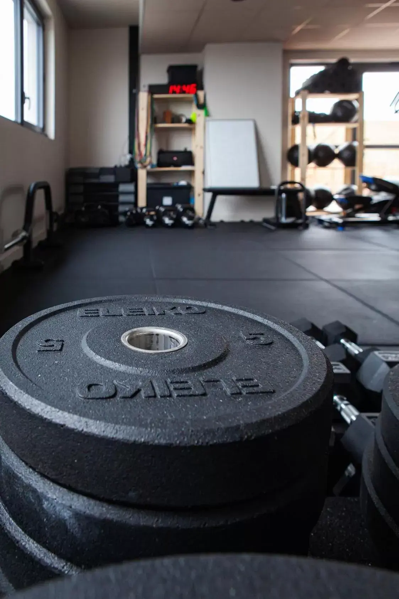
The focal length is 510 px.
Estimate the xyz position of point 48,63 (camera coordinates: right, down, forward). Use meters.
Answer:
(-1.65, -2.59, 5.61)

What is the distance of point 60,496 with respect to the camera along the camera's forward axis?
48cm

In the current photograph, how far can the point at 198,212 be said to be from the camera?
716 cm

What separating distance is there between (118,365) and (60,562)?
21 centimetres

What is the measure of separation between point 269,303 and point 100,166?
18.7 feet

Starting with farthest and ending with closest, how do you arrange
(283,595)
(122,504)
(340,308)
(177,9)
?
(177,9), (340,308), (122,504), (283,595)

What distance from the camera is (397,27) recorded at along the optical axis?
6.36 meters

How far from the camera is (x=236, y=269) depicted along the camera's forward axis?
3.20 metres

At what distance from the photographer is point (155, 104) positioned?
7.21 metres

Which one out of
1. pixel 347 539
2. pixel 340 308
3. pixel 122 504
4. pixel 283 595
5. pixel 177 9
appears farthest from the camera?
pixel 177 9

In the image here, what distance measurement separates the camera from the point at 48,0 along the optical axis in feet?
17.4

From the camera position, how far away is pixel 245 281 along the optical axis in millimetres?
2801

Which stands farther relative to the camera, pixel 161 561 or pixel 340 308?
pixel 340 308

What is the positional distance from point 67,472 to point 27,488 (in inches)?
2.6

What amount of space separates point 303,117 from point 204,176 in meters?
1.54

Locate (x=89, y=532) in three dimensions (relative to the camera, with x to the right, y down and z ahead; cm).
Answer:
(-10, 21, 47)

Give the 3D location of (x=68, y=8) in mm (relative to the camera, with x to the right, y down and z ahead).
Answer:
(-1591, -3517, 6191)

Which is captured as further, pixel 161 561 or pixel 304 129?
pixel 304 129

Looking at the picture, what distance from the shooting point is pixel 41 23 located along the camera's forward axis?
215 inches

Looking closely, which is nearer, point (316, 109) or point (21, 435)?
point (21, 435)

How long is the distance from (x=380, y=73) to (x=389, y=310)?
22.3ft

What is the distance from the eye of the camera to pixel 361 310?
2.19 metres

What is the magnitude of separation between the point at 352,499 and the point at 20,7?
4465 millimetres
